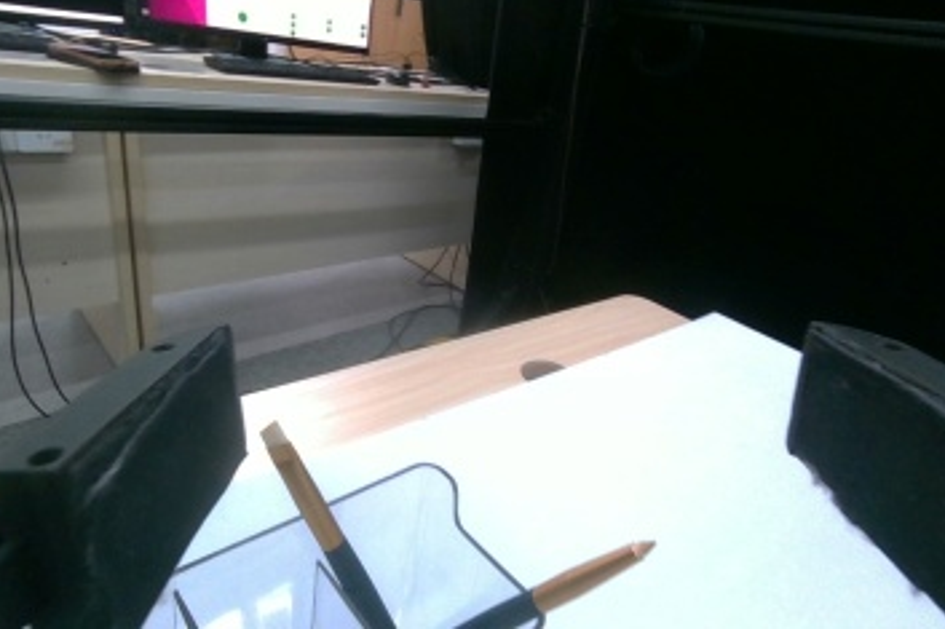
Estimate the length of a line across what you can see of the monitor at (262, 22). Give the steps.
Actual size: about 62.4 cm
Edge pixels: (129, 22), (368, 22)
Size in the image = 368 - 129 = 239 px
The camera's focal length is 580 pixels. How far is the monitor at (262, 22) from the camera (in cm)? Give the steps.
Depth = focal length * actual size / size in the image = 580 * 62.4 / 239 = 151.4 cm
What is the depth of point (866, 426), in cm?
7.8
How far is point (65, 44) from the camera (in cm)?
122.1
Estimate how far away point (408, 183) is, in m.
1.789
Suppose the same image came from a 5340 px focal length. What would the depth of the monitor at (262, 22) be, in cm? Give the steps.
Depth = focal length * actual size / size in the image = 5340 * 62.4 / 239 = 1394.2 cm
